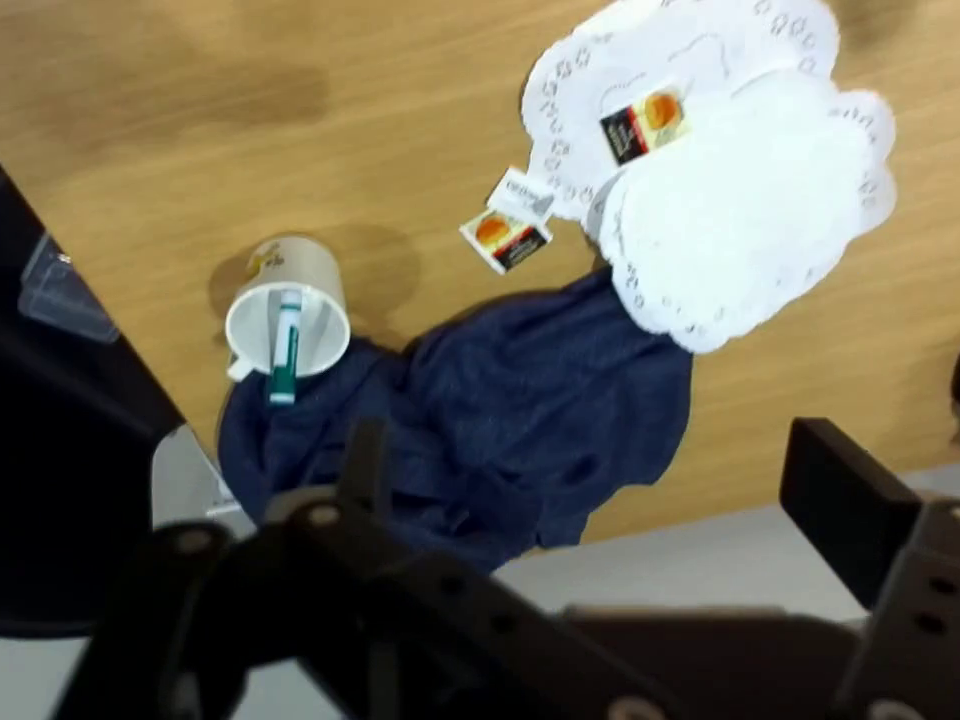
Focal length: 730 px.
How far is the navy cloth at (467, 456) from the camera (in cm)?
74.5
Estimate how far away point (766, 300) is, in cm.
70.3
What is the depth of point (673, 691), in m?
0.08
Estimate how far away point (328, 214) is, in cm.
60.7
